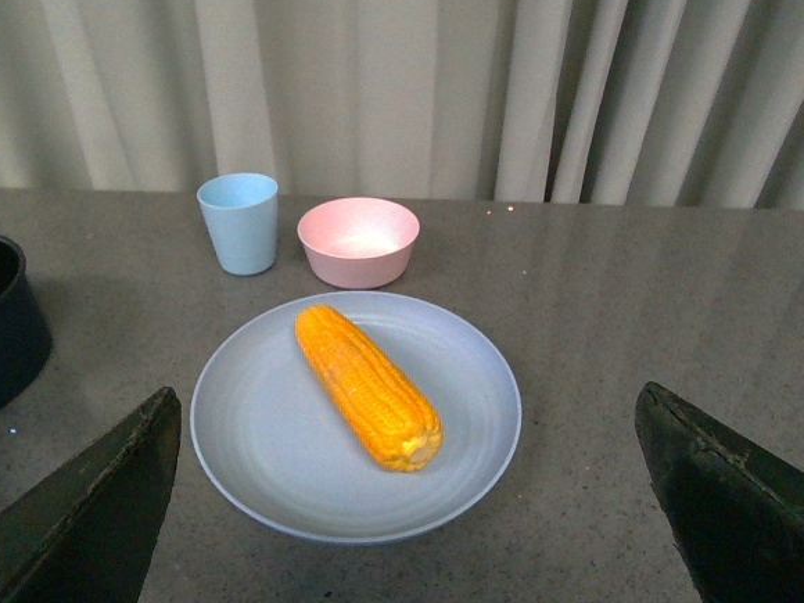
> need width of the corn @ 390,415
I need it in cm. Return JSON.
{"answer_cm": 4.7}
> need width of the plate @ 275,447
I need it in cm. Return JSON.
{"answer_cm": 21.9}
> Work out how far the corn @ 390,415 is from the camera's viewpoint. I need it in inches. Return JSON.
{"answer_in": 13.4}
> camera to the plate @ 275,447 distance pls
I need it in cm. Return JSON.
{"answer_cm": 37.5}
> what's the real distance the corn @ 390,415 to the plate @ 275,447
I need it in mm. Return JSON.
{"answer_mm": 89}
